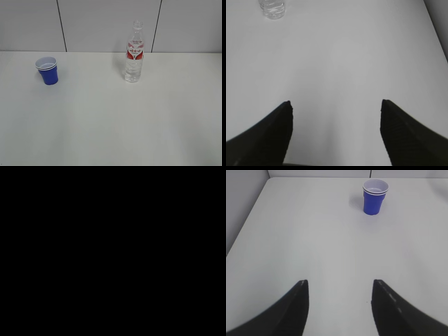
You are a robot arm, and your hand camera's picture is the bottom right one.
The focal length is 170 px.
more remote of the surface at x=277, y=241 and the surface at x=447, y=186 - The surface at x=447, y=186.
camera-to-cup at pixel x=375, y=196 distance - 18.5 inches.
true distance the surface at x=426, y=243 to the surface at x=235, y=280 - 19.1 inches.
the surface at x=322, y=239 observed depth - 18.6 inches.
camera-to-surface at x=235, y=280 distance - 15.5 inches.
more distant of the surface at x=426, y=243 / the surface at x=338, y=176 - The surface at x=338, y=176.
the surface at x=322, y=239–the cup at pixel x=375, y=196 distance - 7.4 inches.
